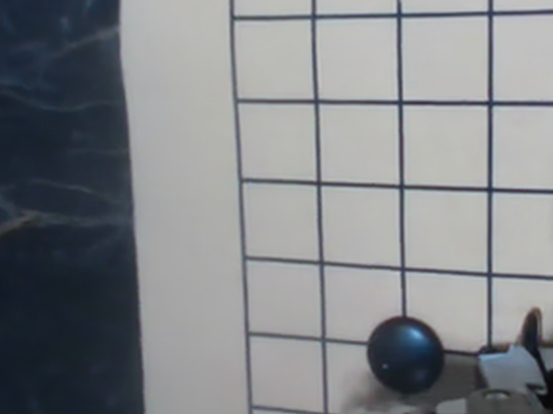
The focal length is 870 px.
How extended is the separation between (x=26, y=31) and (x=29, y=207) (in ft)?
0.17

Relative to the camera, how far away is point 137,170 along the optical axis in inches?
10.35

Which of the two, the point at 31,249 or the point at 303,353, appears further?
the point at 31,249

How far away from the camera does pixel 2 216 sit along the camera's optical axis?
0.934ft

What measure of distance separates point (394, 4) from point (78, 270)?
0.13 meters

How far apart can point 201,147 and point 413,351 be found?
0.272 ft

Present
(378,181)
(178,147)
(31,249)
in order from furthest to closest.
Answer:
1. (31,249)
2. (178,147)
3. (378,181)

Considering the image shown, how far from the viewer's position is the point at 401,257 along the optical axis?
23.6 centimetres

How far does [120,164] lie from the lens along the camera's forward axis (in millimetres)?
265

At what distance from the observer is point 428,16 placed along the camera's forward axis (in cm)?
22.0

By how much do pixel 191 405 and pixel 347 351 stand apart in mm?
55

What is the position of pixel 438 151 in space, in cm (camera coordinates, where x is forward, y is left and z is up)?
(22.6, -4.2, 1.5)

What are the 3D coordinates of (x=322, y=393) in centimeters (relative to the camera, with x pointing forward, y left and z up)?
(25.3, -1.3, -5.4)

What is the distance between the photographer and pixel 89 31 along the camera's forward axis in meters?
0.26

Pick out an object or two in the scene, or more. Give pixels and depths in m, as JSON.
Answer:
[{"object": "black stone", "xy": [407, 347], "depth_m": 0.237}]

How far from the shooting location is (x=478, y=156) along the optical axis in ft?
0.73

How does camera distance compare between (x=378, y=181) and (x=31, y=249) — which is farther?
(x=31, y=249)

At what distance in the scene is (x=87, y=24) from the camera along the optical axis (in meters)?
0.26
